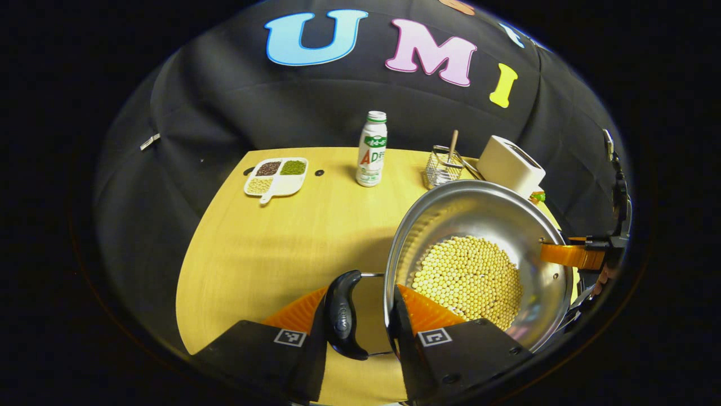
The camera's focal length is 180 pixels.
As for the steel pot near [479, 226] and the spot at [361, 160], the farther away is the spot at [361, 160].
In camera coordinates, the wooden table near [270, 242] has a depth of 31.7 cm.
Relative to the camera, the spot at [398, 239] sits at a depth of 13.6 cm.
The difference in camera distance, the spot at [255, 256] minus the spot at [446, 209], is 9.2 cm.
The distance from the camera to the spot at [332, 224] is 36.7 cm.
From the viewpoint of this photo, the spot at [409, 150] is 63.5 cm away.
